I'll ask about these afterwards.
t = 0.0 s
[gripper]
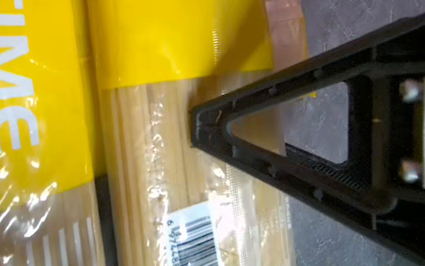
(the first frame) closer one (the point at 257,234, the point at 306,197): the point at 306,197
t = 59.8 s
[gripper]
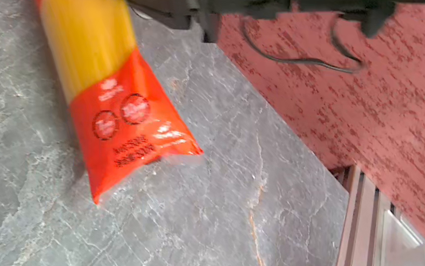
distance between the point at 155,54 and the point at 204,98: 8.0 cm
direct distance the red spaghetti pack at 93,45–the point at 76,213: 12.7 cm
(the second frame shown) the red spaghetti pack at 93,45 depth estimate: 28.4 cm
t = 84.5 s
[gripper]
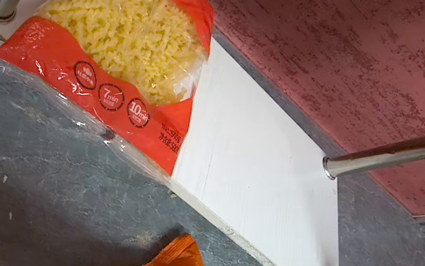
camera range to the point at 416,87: 69.8 cm
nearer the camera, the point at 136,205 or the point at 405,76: the point at 136,205
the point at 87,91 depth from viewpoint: 24.4 cm
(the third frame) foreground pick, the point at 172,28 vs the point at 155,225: the point at 172,28
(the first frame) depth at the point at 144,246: 13.3 cm
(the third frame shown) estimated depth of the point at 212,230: 46.4 cm
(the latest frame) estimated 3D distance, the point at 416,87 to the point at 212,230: 43.5 cm
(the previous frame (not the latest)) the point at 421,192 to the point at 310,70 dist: 21.8 cm
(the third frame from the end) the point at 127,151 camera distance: 13.0 cm
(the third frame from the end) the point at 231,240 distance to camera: 15.6 cm
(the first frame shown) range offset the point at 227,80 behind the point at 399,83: 3.6 cm
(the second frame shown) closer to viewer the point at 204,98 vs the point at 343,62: the point at 204,98
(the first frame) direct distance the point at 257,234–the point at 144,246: 5.3 cm
